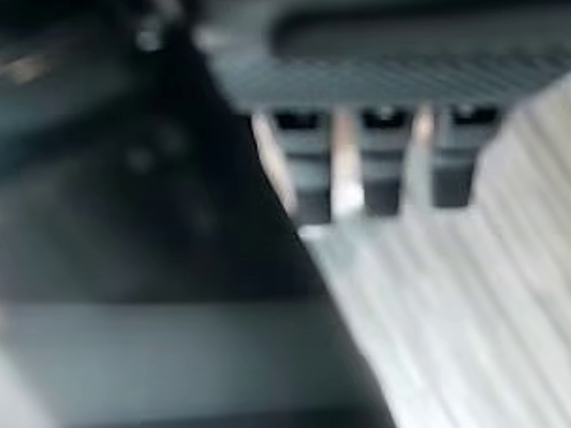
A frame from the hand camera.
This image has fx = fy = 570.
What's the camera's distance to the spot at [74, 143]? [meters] 0.070
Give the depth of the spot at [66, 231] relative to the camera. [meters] 0.070
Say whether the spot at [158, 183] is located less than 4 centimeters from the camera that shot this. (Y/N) N
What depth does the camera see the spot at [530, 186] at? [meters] 0.817
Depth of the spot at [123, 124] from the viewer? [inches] 2.8
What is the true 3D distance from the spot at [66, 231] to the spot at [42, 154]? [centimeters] 0.9
